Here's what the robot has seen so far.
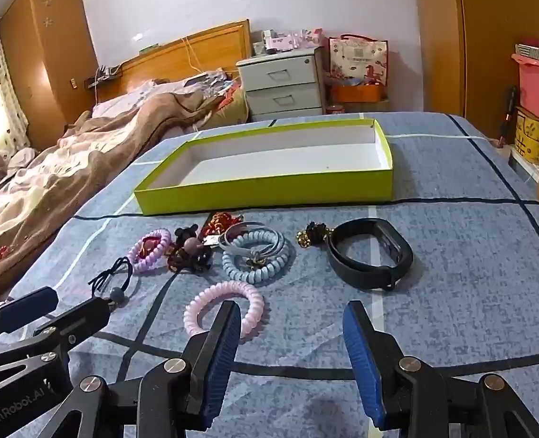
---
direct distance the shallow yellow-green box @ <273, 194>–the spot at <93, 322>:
18.8 centimetres
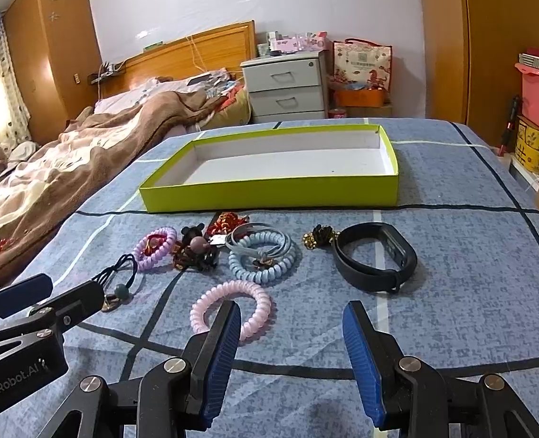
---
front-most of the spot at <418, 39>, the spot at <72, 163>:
the spot at <72, 163>
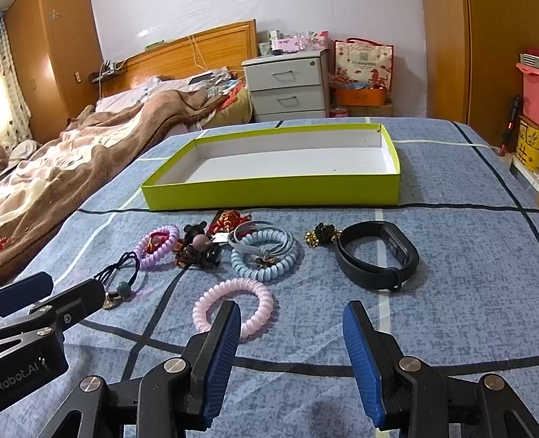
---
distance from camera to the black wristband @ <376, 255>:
20.9 centimetres
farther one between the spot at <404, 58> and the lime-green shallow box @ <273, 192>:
the spot at <404, 58>
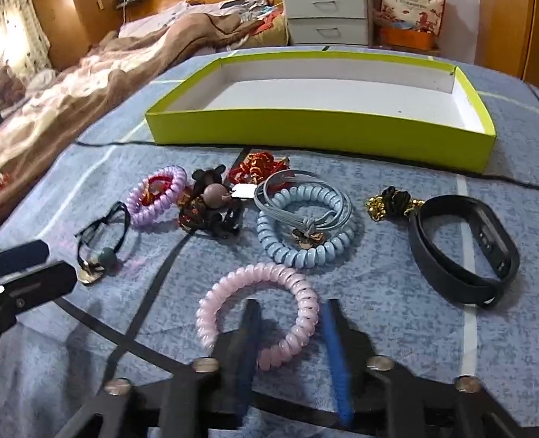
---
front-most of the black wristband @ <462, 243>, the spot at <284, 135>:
the black wristband @ <462, 243>
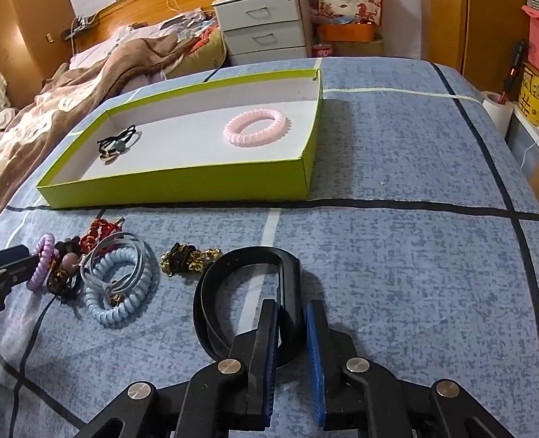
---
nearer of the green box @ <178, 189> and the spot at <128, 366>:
the spot at <128, 366>
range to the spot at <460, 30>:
65.2 centimetres
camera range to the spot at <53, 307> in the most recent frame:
16.2 centimetres
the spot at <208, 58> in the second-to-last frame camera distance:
43.7 centimetres
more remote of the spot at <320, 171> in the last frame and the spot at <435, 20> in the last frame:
the spot at <435, 20> in the last frame
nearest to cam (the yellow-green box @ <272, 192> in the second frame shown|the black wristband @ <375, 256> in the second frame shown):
the black wristband
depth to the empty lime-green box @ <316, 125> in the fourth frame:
18.7 centimetres
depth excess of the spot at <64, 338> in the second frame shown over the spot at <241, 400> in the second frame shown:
4.6 centimetres
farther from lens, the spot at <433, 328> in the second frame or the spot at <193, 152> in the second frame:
the spot at <193, 152> in the second frame
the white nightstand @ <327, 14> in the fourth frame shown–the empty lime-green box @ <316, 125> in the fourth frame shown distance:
125.8 centimetres
